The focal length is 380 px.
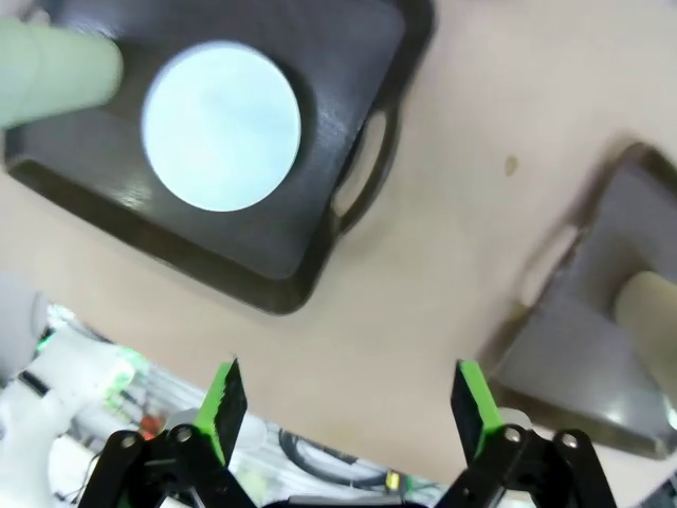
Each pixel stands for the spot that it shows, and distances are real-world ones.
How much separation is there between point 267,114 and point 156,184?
146 millimetres

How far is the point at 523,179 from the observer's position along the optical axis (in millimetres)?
280

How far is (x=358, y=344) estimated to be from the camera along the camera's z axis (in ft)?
1.168

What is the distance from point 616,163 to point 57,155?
0.536 meters

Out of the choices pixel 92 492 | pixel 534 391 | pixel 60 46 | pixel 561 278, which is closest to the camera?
pixel 92 492

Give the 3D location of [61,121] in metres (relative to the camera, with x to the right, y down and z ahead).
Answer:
(-0.285, -0.143, 0.301)

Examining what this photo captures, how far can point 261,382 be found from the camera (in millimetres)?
390

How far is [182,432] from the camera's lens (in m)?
0.095

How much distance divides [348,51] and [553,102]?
0.165 metres

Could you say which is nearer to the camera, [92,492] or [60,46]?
[92,492]

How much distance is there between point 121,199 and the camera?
1.067 feet

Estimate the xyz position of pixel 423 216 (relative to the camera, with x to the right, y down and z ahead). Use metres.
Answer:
(0.067, -0.036, 0.302)

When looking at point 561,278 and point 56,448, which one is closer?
point 561,278

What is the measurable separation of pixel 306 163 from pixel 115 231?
0.617 feet

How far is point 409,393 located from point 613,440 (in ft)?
0.923

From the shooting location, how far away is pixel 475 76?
25.6cm

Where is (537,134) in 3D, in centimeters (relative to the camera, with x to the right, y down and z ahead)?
(15.6, -10.0, 26.5)

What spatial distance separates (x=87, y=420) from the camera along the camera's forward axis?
2.317 feet

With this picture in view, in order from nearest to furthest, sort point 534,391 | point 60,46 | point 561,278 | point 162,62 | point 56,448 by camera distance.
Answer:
point 60,46, point 162,62, point 561,278, point 534,391, point 56,448

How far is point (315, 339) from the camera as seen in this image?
360 millimetres

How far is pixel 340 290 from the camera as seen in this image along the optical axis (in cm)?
33.6

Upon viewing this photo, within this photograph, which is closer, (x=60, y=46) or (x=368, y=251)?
(x=60, y=46)

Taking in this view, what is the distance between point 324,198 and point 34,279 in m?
0.404
